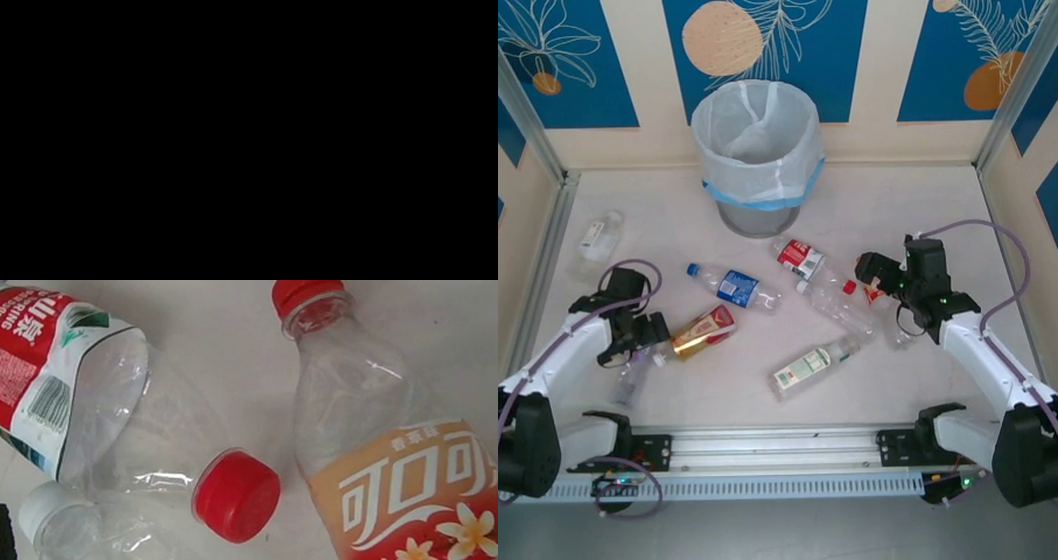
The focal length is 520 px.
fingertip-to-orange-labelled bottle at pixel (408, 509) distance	70 millimetres
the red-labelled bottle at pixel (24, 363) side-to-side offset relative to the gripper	left: 121 millimetres
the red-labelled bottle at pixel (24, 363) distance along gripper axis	159 millimetres
